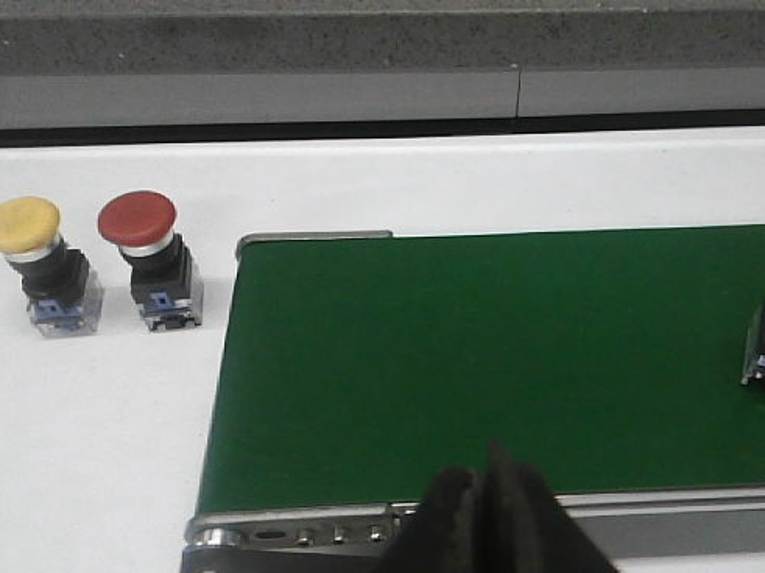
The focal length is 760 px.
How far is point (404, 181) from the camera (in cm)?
52.9
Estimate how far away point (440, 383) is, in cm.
34.3
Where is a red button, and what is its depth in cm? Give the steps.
Position in the image: (137, 218)
Endpoints: (98, 218), (173, 218)
Apparent size = 173 - 98 = 75 px
Physical size ~ 3.7 cm
Distance from the camera = focal length * physical size / apparent size = 760 * 3.7 / 75 = 37.5 cm
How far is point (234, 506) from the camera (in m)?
0.304
